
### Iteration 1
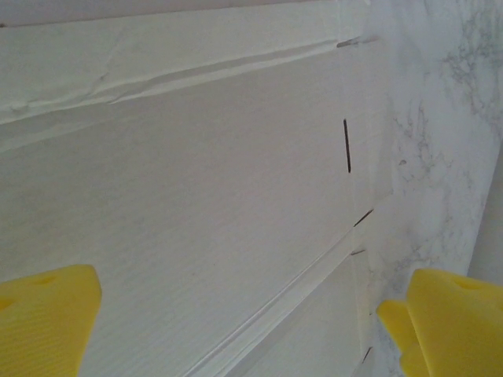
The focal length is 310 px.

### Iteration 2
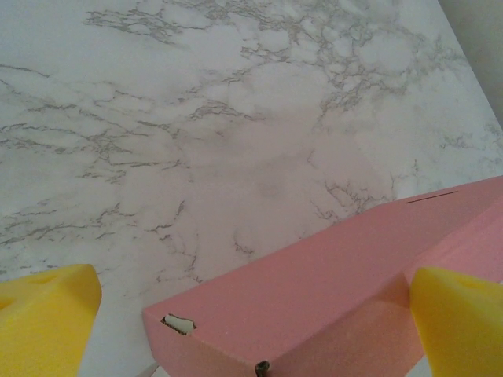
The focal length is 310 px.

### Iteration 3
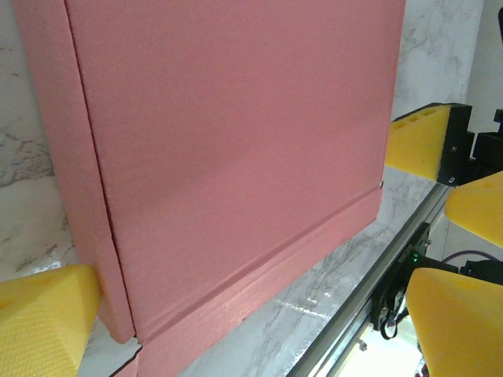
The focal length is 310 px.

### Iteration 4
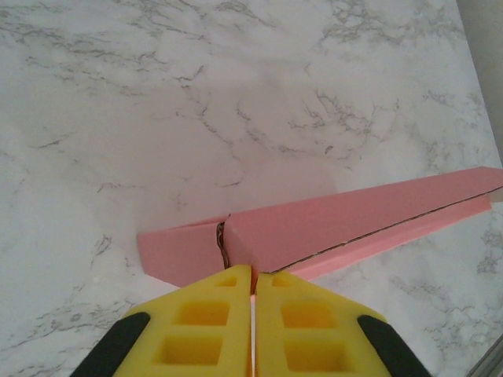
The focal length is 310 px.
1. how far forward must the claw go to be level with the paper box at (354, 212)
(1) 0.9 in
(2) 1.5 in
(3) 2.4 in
2
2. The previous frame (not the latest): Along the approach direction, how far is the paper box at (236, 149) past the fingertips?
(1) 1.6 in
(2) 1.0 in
1
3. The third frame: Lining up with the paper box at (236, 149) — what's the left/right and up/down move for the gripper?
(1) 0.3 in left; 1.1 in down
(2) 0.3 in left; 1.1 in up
2
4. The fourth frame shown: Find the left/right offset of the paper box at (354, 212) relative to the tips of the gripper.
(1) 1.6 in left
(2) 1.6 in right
2
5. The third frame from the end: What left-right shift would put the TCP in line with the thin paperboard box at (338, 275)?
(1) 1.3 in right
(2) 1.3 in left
1
